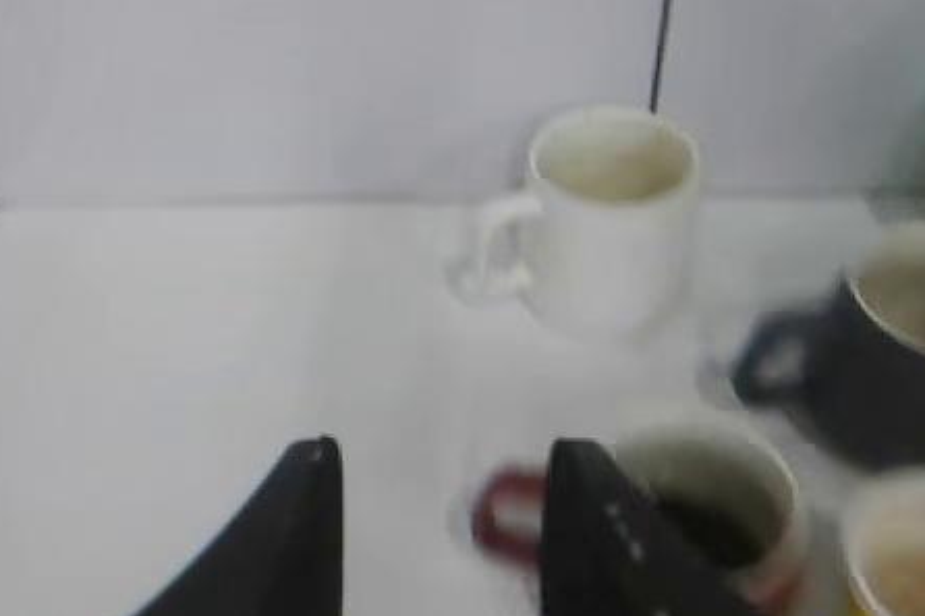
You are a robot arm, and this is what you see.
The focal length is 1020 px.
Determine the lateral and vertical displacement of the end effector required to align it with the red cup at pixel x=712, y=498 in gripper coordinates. right 10.8cm, down 15.5cm
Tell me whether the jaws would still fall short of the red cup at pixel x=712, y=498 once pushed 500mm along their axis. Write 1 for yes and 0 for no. 0
